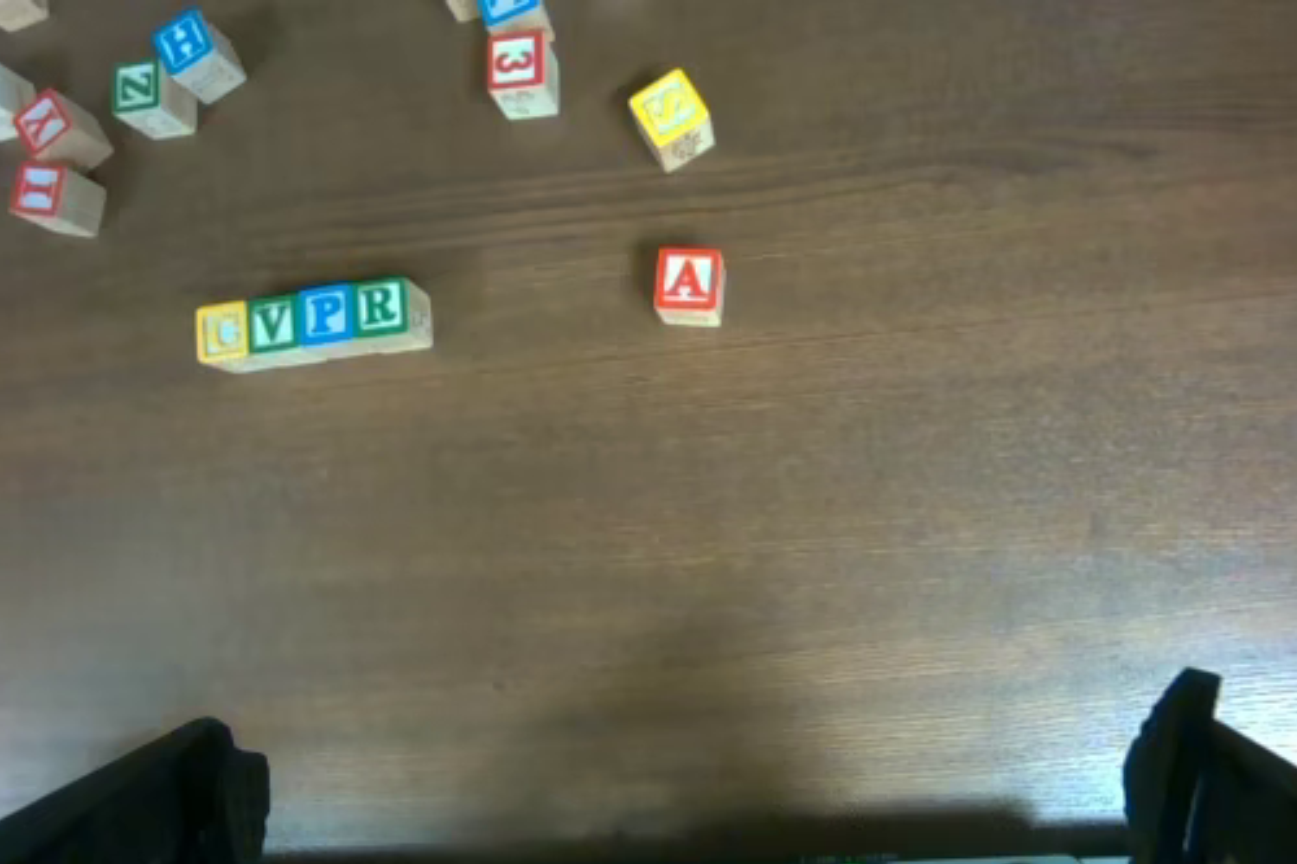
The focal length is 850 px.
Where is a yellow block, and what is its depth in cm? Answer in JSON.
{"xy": [667, 107], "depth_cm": 41.6}
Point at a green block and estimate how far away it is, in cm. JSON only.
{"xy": [276, 320], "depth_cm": 44.0}
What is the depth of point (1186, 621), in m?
0.385
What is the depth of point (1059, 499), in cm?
39.9
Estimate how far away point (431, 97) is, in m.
0.472
